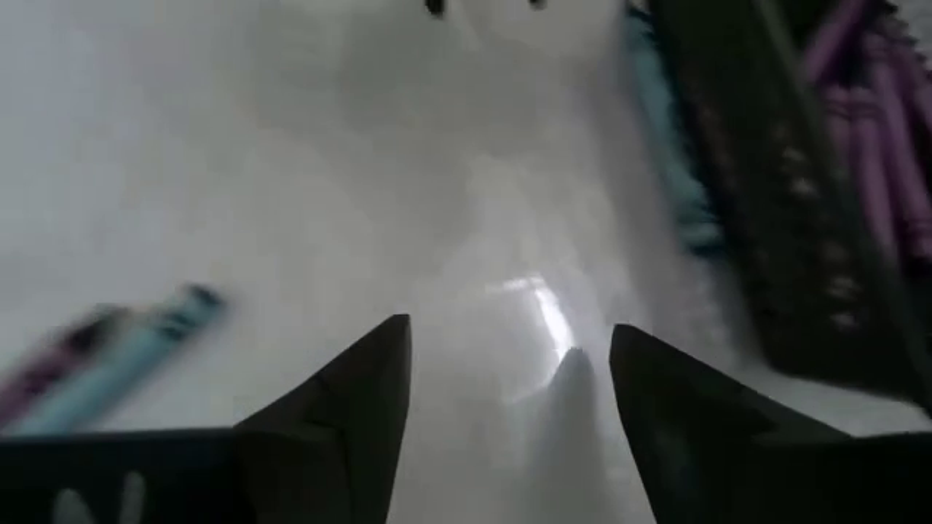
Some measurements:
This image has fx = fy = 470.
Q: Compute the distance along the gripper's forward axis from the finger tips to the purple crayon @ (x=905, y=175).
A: The purple crayon @ (x=905, y=175) is 4.2 cm ahead.
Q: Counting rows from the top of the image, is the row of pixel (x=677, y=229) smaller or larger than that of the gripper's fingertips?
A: The row number is smaller for pixel (x=677, y=229).
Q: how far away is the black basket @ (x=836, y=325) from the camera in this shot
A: The black basket @ (x=836, y=325) sits about 10.2 cm away.
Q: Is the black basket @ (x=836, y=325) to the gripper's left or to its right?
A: That's right.
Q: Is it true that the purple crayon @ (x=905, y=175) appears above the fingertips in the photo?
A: Yes.
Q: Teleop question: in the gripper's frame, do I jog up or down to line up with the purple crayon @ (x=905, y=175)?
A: To aim directly at the purple crayon @ (x=905, y=175), the end effector must shift, in its own frame, up.
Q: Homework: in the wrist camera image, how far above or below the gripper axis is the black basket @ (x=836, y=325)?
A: Target offset 0.7 cm up.
